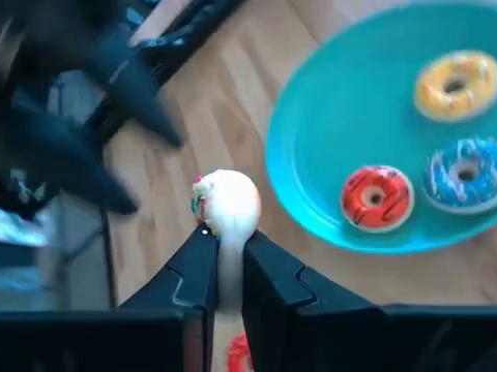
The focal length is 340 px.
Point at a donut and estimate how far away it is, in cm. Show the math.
Pixel: (379, 192)
Edges: (377, 165), (377, 231)
Size in pixels = 231 - 165 = 66 px
Physical size: about 4.8 cm
Depth = focal length * physical size / size in pixels = 340 * 4.8 / 66 = 24.7 cm
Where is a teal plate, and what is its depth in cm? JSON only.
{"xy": [349, 124], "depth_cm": 29.1}
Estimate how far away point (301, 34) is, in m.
0.36
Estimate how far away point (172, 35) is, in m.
0.48
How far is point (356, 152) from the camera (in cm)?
28.0
